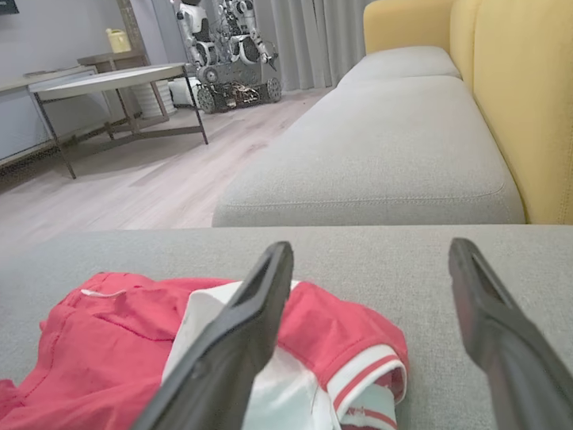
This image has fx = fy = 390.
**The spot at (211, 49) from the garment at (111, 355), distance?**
3.73 m

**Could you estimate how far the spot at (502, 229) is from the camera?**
0.42 m

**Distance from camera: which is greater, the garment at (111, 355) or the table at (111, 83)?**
The table

